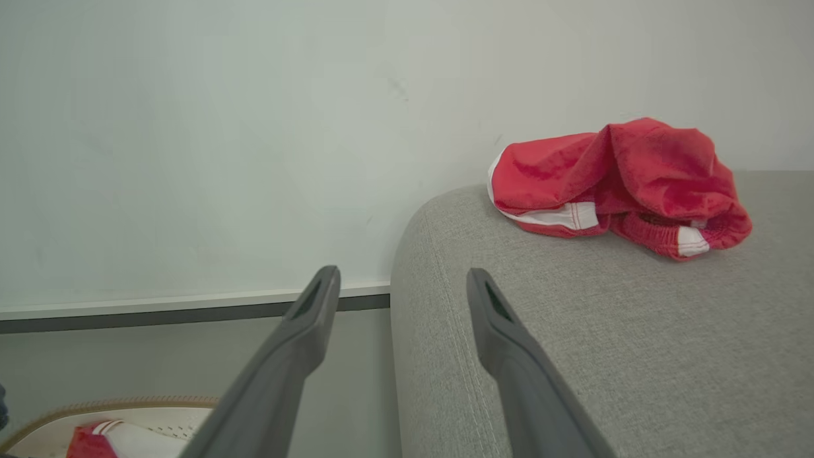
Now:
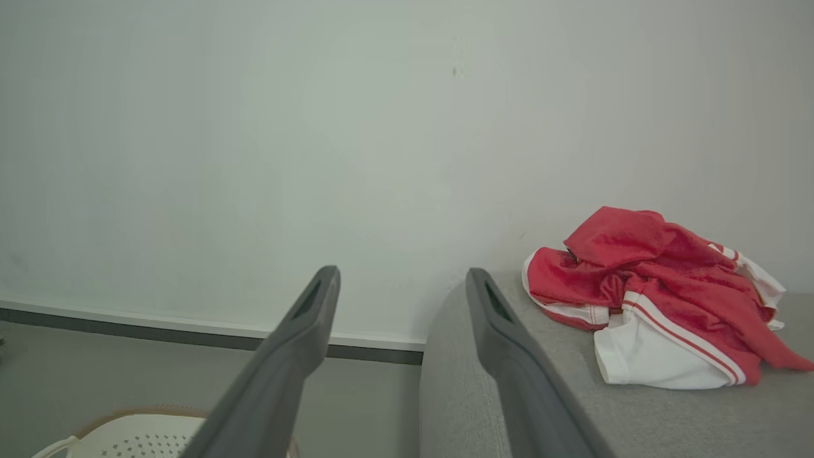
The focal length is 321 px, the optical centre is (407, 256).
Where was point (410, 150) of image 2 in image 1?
[336, 50]
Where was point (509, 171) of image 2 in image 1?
[463, 63]
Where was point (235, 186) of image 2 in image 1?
[128, 130]
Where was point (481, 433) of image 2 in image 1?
[449, 383]
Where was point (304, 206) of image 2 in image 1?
[220, 143]
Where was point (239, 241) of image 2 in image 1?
[154, 199]
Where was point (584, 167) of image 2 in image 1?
[552, 49]
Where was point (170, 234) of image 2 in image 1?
[72, 204]
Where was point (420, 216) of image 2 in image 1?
[364, 137]
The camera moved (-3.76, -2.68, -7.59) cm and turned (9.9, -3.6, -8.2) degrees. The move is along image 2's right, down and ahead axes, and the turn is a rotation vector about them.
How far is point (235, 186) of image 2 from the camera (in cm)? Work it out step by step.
In image 1: (128, 130)
Lens distortion: too large to triangulate
Depth ≈ 56.8 cm
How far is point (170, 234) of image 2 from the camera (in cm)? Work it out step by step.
In image 1: (72, 204)
Lens distortion: too large to triangulate
Depth ≈ 61.3 cm
